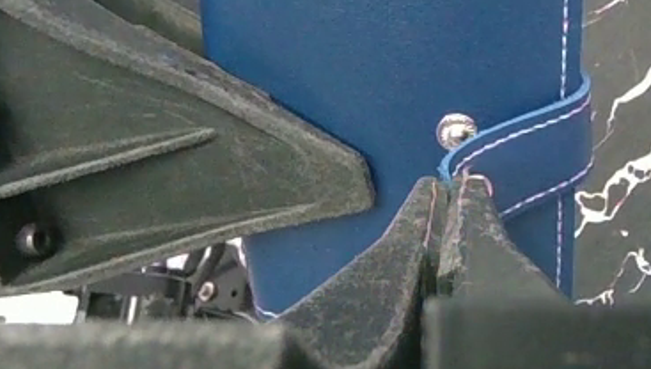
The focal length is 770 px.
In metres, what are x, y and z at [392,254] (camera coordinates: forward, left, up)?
(0.103, -0.009, -0.009)

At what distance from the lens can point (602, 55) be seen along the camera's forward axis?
0.474 metres

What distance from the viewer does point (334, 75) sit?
6.32 inches

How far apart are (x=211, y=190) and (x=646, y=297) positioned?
1.034ft

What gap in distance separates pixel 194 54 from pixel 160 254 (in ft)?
0.143

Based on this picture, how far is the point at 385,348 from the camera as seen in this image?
6.8cm

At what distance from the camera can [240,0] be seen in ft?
0.518

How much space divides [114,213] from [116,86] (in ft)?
0.097

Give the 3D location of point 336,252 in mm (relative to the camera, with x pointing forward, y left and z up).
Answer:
(181, -3, -15)

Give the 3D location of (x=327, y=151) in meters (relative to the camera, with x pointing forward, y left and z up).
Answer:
(0.164, -0.001, 0.007)

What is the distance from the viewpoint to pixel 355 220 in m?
0.176

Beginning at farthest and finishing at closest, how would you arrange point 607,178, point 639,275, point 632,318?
point 607,178, point 639,275, point 632,318

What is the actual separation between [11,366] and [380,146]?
132mm

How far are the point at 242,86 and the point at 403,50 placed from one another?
1.37 inches

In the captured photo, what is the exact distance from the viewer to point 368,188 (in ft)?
0.548

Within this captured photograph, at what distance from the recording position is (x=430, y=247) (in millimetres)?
108

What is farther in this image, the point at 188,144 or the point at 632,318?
the point at 188,144

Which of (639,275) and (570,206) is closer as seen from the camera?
(570,206)

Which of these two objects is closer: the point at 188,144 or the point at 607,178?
the point at 188,144

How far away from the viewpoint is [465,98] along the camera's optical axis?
0.512ft

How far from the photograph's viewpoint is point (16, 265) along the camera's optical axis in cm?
17.7

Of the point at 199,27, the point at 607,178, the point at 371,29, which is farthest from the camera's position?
the point at 607,178

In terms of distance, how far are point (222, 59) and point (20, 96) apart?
0.041m
